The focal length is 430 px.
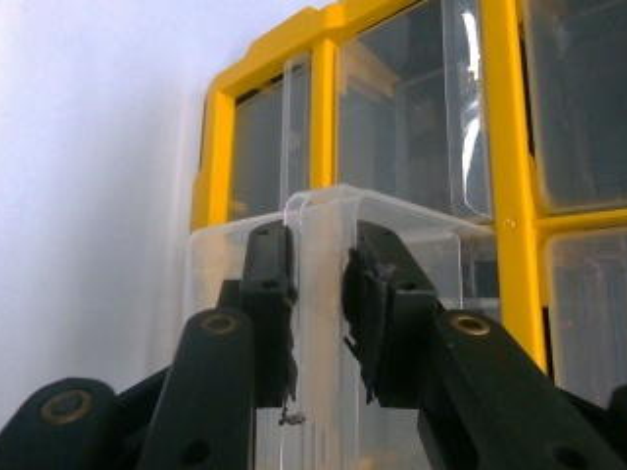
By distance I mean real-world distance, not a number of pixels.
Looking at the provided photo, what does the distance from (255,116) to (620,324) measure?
228 mm

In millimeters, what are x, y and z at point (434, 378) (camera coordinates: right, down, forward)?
(20, 25, 75)

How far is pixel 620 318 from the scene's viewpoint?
145 millimetres

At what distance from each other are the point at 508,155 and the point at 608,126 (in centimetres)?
3.2

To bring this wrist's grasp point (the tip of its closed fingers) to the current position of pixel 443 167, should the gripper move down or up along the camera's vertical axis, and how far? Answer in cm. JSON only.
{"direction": "up", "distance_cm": 3.6}

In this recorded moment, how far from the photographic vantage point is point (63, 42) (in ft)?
0.804

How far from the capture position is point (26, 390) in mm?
213

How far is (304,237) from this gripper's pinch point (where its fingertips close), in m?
0.009

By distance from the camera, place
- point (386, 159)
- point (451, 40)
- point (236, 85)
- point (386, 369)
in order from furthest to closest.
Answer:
point (236, 85) → point (386, 159) → point (451, 40) → point (386, 369)

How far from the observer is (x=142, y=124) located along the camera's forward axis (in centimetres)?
27.8

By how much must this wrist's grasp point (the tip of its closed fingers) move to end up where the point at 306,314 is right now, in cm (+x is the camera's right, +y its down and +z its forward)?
(-0.1, 1.2, -1.5)

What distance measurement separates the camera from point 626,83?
0.155m

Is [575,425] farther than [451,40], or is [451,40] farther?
[451,40]

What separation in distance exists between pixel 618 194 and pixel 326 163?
4.95 inches

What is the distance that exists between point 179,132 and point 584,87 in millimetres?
239

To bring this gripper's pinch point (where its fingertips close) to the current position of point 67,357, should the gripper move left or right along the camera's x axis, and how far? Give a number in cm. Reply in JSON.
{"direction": "left", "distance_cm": 13.8}

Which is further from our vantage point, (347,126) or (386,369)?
(347,126)

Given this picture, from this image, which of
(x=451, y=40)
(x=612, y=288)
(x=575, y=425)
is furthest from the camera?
(x=451, y=40)

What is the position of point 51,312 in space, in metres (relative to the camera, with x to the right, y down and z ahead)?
(-0.147, 0.043, 0.226)

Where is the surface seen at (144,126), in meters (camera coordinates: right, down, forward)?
(-0.115, -0.074, 0.279)

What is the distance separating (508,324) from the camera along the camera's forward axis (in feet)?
0.518

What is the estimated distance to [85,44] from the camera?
0.255 m

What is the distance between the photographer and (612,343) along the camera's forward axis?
0.145 m

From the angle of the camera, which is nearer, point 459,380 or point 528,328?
point 459,380

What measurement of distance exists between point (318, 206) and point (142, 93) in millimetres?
229

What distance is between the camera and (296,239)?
10.8 centimetres

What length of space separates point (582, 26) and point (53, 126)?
262mm
